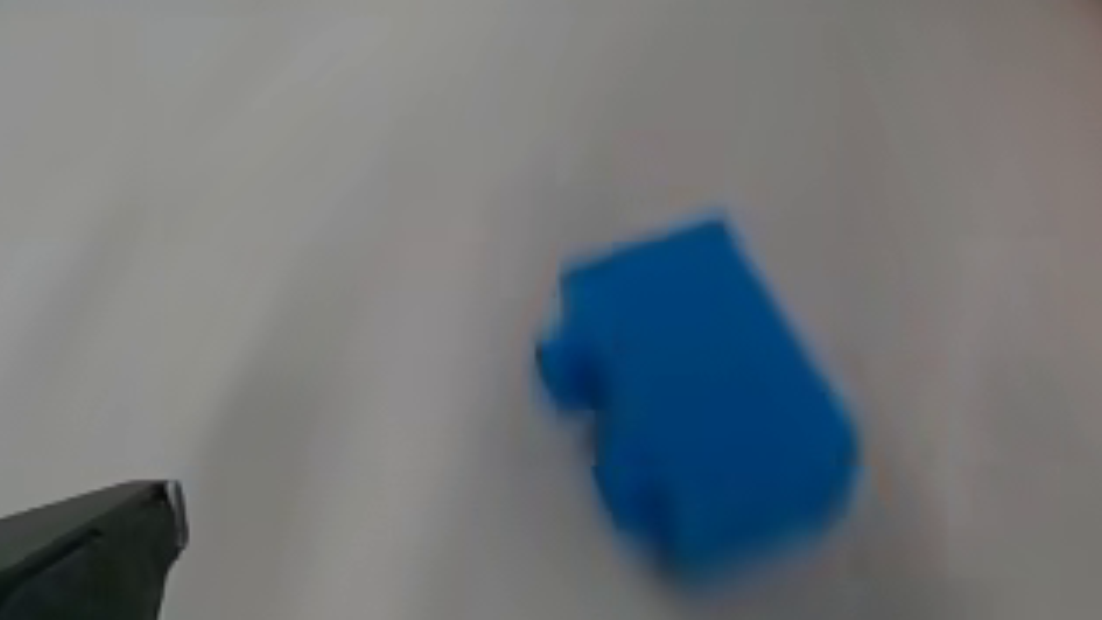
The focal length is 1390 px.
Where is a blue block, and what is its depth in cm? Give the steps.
Location: (725, 436)
Edges: (618, 250), (772, 549)
Apparent size = sqrt((772 - 618)**2 + (549 - 250)**2) = 336 px
True size ~ 3.6 cm
Depth = focal length * true size / apparent size = 1390 * 3.6 / 336 = 14.9 cm
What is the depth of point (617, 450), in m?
0.14
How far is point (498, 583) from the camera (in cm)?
15.2
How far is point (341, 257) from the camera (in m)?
0.17
